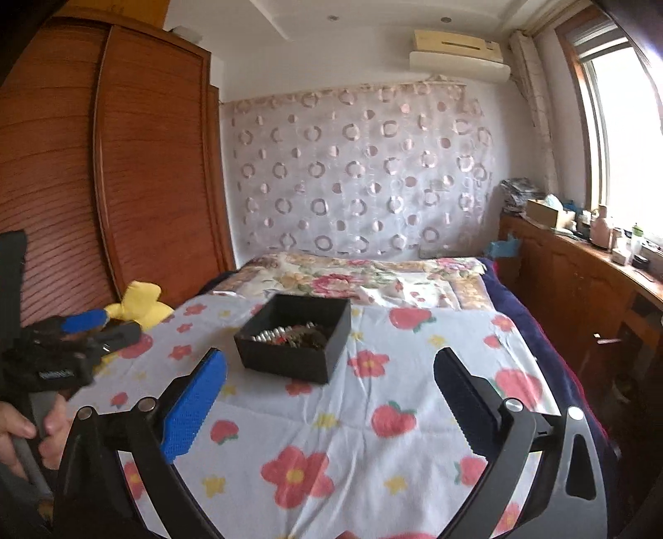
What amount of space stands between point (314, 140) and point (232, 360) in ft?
6.57

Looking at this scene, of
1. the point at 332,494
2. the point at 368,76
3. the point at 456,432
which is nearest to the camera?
the point at 332,494

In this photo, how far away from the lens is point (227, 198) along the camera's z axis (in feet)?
7.26

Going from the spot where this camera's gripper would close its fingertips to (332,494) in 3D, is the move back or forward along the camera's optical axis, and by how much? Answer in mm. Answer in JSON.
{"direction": "forward", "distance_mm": 33}

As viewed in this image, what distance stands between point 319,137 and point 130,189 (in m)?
1.58

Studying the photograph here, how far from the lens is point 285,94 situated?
176.1cm

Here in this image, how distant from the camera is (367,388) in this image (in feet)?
0.93

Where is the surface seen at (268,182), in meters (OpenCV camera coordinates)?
(-0.544, -0.855, 2.099)

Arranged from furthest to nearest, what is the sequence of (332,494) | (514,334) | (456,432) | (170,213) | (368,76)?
(368,76) → (170,213) → (514,334) → (456,432) → (332,494)

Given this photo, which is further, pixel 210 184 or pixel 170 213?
pixel 210 184

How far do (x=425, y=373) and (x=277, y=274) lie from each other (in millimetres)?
1090

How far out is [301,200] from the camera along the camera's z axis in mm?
2114

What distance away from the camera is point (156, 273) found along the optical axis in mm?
907

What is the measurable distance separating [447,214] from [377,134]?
864mm

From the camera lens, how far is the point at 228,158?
2.06 meters

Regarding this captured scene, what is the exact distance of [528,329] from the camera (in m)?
0.72

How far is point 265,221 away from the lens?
2.24 metres

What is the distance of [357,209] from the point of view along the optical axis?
2062 mm

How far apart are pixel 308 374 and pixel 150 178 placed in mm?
1046

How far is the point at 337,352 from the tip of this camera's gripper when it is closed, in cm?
20.2

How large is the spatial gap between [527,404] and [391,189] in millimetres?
1965

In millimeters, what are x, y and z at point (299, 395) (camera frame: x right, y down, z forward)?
(-36, 138, 280)

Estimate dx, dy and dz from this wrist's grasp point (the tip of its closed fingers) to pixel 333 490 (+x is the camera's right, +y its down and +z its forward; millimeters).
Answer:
(2, 147, 37)

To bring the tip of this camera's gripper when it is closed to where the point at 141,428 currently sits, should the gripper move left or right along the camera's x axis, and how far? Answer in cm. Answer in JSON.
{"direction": "left", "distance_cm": 5.5}

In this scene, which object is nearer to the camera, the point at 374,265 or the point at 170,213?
the point at 170,213

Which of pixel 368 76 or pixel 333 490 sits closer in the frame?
pixel 333 490

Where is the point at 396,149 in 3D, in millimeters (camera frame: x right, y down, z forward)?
(526, -1037, 1804)
